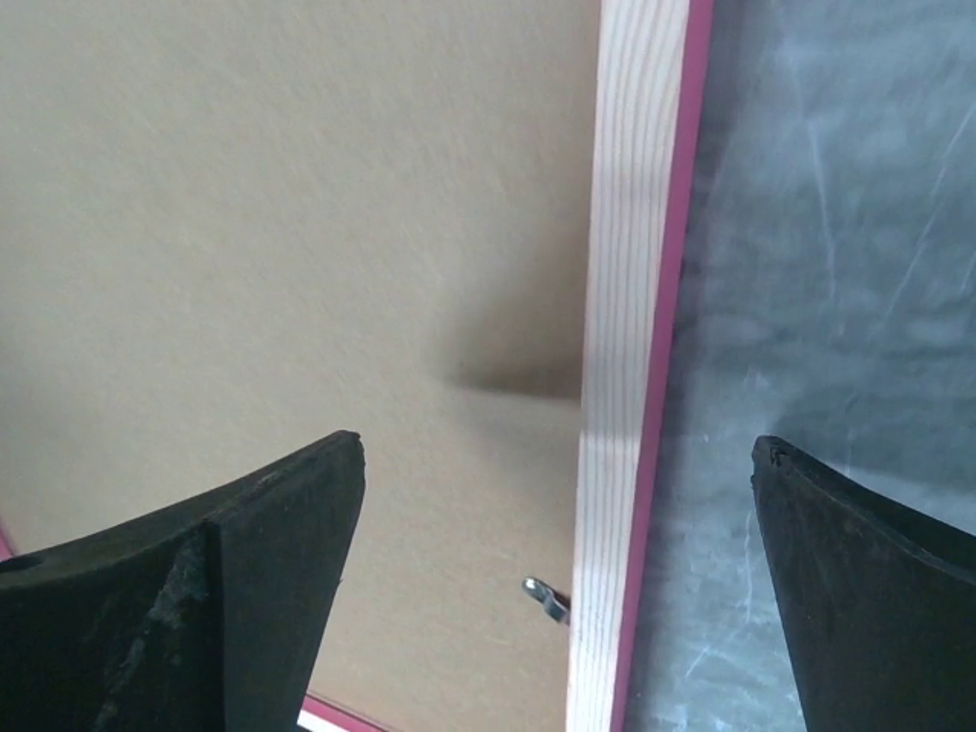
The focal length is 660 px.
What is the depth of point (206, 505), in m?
0.10
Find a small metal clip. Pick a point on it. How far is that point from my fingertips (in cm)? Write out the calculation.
Where the fingertips would meet: at (555, 446), depth ≈ 14.9 cm
Small metal clip: at (539, 590), depth ≈ 20.7 cm
Ahead = object depth - fingertip depth = 20.7 - 14.9 = 5.8 cm
Right of the fingertips ≈ -0.7 cm
Down from the fingertips ≈ 5.3 cm
Distance = √(ahead² + right² + down²) = √(5.8² + (-0.7)² + 5.3²) = 7.9 cm
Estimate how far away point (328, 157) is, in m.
0.16
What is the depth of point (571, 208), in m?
0.14
